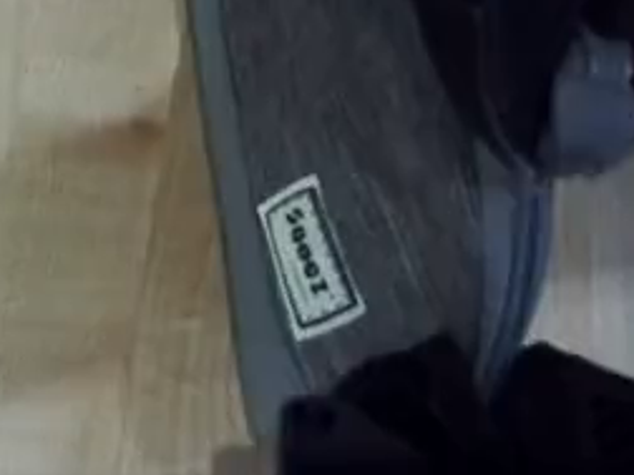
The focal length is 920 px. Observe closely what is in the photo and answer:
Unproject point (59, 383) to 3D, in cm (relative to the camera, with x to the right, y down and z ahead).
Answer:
(-7.2, 4.1, 24.9)

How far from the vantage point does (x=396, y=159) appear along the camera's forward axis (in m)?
0.207

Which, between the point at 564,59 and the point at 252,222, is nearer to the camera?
the point at 564,59

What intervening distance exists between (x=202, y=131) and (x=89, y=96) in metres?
0.037

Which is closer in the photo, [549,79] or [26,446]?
[549,79]

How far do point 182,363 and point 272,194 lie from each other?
0.204 ft

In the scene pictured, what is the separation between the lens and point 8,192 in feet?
0.878

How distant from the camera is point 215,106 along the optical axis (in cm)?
27.0

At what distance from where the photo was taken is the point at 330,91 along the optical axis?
21.8 cm

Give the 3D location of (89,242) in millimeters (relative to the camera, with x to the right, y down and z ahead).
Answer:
(-67, 1, 266)

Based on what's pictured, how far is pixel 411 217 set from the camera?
0.205 metres

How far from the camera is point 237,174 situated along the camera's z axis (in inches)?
9.68

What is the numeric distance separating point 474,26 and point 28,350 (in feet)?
0.516

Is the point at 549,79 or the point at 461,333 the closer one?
the point at 549,79

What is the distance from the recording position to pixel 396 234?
0.679ft

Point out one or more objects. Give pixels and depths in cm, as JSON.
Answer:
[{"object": "bag", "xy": [328, 184], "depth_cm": 21.7}]

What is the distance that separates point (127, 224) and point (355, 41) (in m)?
0.095

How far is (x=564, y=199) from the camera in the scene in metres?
0.298
